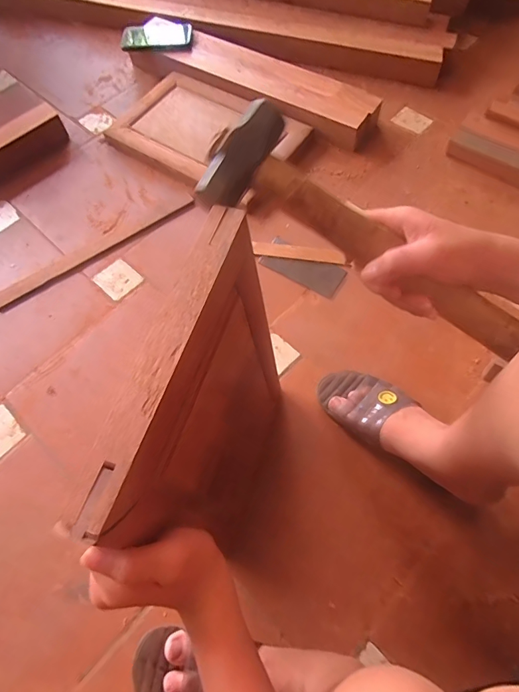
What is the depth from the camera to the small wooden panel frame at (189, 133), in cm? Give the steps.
Edges: (105, 138), (311, 129)
True span across the line of sight: about 43.3 cm
Apparent span = sqrt((311 - 105)^2 + (138 - 129)^2) = 206 px
Focal length: about 410 px
Distance from the camera = focal length * true span / apparent span = 410 * 43.3 / 206 = 86.2 cm
